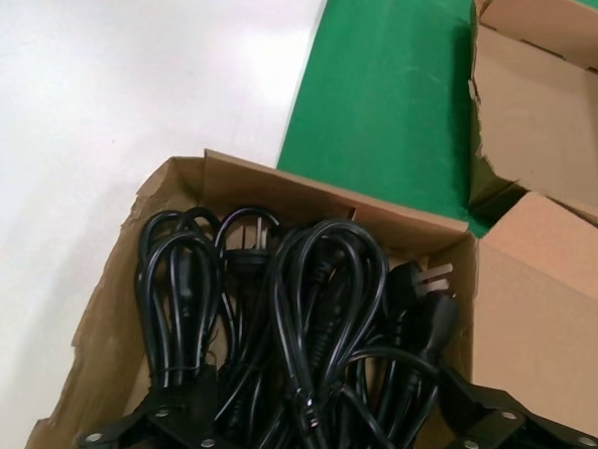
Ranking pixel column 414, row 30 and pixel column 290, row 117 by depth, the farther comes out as pixel column 414, row 30.
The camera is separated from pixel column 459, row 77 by 395 mm.
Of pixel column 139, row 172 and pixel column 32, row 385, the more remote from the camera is pixel column 139, row 172.
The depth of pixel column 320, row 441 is 163 mm.
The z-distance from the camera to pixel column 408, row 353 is 221 mm.
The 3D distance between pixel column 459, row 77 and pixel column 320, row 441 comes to 366 mm.
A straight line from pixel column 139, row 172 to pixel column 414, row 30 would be 311 mm long.
